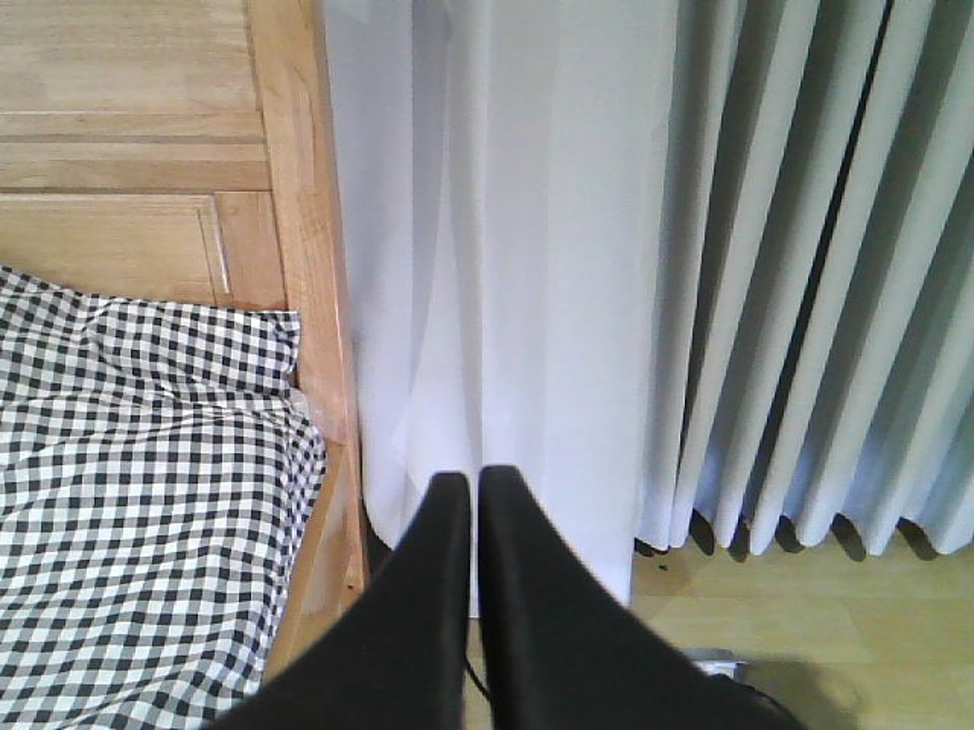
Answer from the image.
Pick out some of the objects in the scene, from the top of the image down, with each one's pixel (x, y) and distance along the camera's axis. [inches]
- wooden bed frame: [171, 149]; 31.9 in
- white sheer curtain: [658, 263]; 40.8 in
- black white checkered sheet: [160, 475]; 28.1 in

